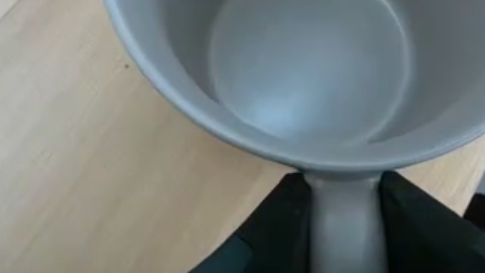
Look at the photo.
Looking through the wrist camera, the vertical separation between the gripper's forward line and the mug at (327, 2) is 4 cm up.
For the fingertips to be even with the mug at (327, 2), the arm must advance 5 cm.
